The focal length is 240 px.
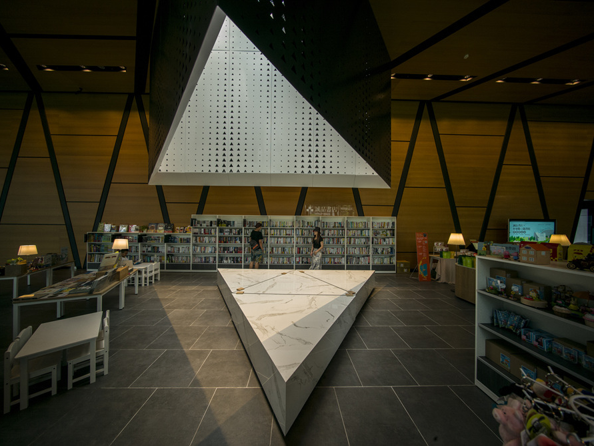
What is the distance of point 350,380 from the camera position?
2340 mm

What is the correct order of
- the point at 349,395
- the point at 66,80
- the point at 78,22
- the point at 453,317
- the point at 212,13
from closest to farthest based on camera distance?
1. the point at 212,13
2. the point at 349,395
3. the point at 453,317
4. the point at 78,22
5. the point at 66,80

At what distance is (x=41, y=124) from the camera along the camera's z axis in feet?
23.2

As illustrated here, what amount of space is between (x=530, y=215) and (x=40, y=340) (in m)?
11.1

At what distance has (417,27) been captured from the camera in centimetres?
461

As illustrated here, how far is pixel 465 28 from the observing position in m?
4.58

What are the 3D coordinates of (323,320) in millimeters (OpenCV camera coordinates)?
(283, 1064, 2603)

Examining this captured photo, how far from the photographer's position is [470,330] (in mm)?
3499

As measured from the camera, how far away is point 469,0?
3.95 meters

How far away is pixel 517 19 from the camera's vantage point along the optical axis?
14.2ft

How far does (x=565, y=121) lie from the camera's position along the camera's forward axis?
7.65 meters

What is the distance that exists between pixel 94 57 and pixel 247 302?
23.0 ft

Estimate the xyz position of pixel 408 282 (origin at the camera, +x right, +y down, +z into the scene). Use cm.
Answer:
(292, 157, 629)

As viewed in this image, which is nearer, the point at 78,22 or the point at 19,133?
the point at 78,22

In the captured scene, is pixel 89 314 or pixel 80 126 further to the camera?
pixel 80 126

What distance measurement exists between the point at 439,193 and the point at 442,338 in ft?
18.5

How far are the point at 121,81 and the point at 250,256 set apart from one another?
6.02 m

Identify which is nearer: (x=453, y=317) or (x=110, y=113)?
(x=453, y=317)

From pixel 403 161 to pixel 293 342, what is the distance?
276 inches

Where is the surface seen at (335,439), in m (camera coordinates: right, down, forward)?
(0.27, 1.54, 1.70)

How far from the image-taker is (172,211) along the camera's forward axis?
294 inches

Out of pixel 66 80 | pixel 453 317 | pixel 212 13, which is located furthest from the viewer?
pixel 66 80

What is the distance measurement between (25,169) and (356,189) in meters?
9.89
